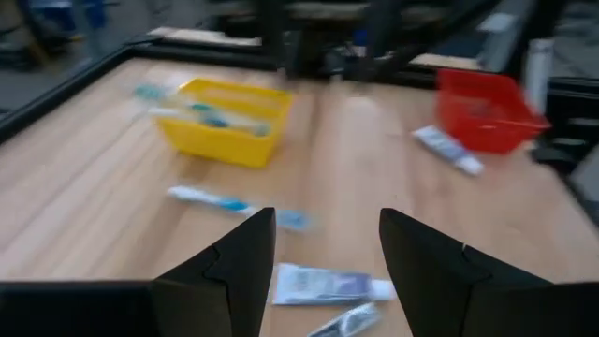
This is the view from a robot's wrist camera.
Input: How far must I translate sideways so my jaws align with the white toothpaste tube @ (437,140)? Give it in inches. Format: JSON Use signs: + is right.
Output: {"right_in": 6.9}
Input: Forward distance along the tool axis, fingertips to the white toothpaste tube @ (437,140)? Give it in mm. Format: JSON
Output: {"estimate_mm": 311}
